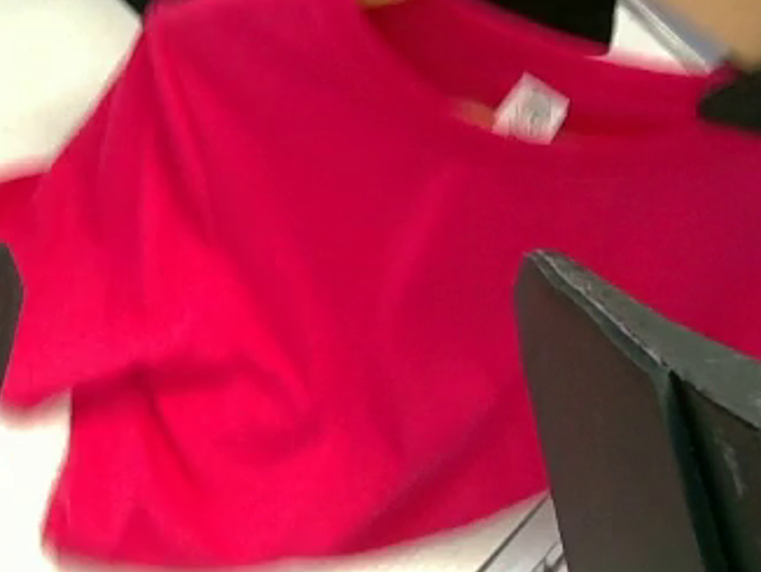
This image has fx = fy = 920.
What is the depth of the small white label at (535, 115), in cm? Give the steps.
True size ≈ 2.6 cm
Opposite edges: (505, 100), (559, 127)
Size in the image = sqrt((559 - 505)^2 + (127 - 100)^2) = 60 px
Distance = focal length * true size / size in the image = 920 * 2.6 / 60 = 39.9 cm
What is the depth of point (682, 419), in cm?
8.5
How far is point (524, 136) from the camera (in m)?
0.404
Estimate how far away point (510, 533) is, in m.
0.518
